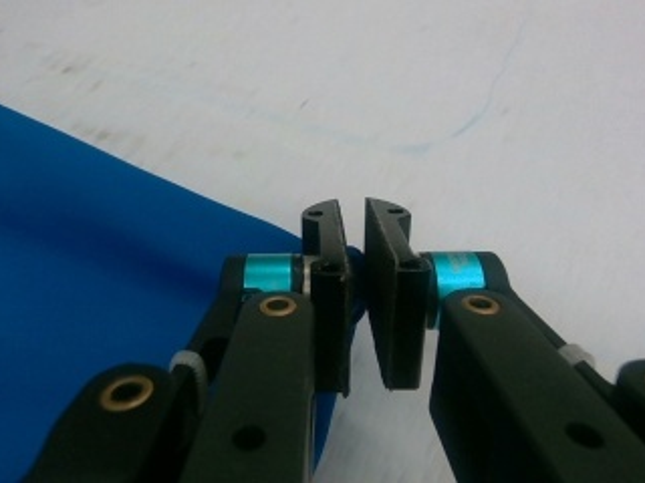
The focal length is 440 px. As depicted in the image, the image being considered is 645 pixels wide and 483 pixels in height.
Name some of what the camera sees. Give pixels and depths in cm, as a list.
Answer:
- cloth (33, 250): 17.5 cm

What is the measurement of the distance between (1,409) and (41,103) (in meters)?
0.173

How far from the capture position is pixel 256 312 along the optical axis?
7.0 cm

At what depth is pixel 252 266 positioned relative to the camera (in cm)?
9.0

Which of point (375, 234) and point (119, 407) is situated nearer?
point (119, 407)

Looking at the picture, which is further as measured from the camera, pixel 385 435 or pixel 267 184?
pixel 267 184

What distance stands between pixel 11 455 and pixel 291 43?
0.695 feet

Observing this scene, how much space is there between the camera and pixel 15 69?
0.262 meters

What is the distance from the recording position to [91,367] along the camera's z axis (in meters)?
0.145

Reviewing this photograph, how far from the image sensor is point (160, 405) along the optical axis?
0.175 ft

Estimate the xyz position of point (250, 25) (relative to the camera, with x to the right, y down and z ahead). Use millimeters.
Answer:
(-41, -123, 246)

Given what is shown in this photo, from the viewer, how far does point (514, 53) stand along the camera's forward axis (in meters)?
0.199

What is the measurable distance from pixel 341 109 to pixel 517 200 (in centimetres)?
8.4

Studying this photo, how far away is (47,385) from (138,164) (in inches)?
3.99

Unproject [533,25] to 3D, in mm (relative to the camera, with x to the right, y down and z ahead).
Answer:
(99, -102, 208)

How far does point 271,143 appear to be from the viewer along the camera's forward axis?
19.2 centimetres

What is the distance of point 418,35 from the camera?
0.217m

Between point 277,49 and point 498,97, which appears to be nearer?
point 498,97
